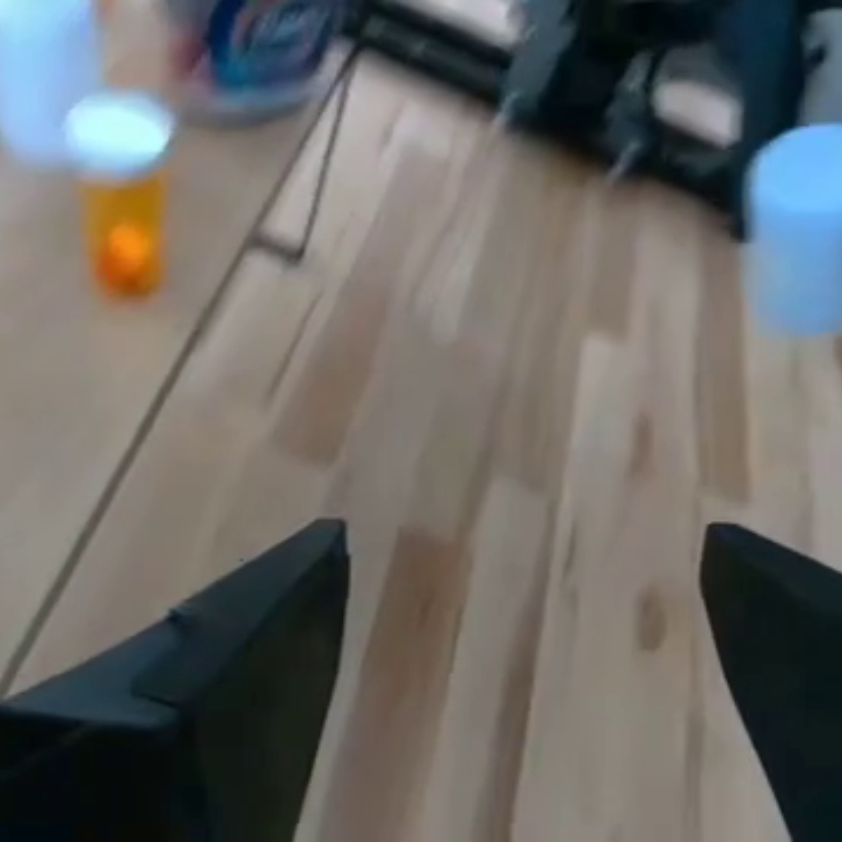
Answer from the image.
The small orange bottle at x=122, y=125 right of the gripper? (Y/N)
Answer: N
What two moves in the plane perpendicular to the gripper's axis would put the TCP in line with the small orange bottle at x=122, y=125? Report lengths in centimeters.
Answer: The gripper should go 10.9 cm left and 6.3 cm up.
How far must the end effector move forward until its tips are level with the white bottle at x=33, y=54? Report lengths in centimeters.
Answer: I'd say 17.1 cm.
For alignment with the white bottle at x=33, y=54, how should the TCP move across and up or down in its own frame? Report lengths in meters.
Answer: To center the white bottle at x=33, y=54 on the tool axis, the gripper moves 0.152 m left and 0.086 m up.
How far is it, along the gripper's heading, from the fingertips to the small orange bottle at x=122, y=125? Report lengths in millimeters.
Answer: About 130 mm along the axis.
